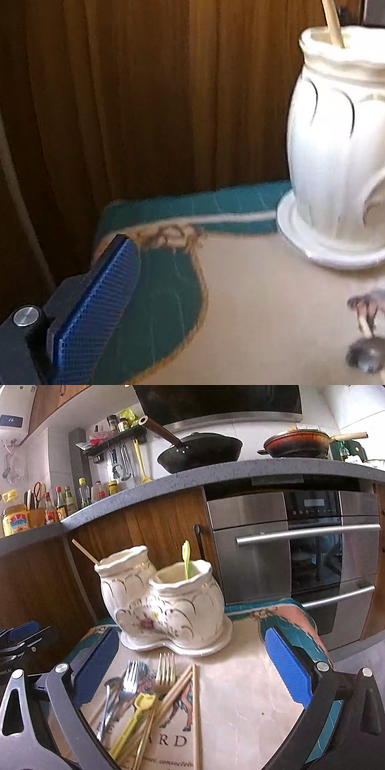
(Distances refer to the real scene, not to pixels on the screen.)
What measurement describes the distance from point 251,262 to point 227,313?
0.159 feet

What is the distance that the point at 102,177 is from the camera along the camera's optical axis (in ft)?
1.62

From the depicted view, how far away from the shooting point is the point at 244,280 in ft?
0.81

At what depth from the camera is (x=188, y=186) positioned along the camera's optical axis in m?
0.51

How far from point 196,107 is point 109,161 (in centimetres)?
13.4

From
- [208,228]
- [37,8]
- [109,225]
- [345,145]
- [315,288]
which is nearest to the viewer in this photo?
[345,145]

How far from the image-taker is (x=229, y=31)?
0.40 metres

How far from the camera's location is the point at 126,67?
16.47 inches

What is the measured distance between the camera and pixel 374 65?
16.1 cm

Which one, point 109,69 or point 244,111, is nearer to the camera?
point 109,69

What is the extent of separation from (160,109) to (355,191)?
0.30 meters

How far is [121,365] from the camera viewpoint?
0.643 ft

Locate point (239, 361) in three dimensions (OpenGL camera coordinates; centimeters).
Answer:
(2.2, -9.6, -19.7)

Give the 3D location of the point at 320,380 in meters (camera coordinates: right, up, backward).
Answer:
(0.063, -0.106, -0.179)

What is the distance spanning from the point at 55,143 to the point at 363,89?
1.294ft

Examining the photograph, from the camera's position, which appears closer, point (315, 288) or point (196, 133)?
point (315, 288)

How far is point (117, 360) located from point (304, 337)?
11.0 centimetres

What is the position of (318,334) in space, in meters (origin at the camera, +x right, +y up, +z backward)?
(0.070, -0.088, -0.205)

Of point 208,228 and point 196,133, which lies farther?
point 196,133

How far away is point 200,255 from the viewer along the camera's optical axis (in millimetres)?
267

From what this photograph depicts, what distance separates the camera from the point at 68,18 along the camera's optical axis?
38.2 cm

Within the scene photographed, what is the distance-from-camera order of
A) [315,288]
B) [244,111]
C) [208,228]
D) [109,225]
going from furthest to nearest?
[244,111], [109,225], [208,228], [315,288]

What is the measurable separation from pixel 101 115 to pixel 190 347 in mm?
321
